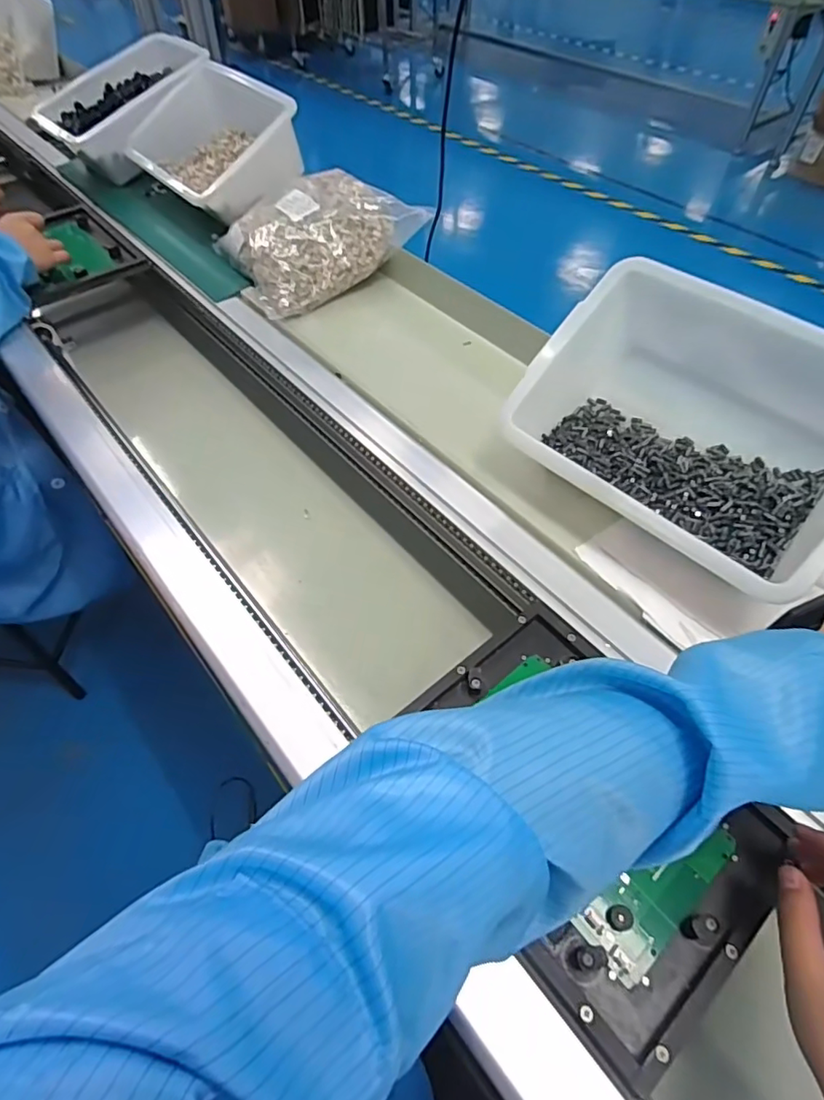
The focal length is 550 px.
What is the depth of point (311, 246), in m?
0.730
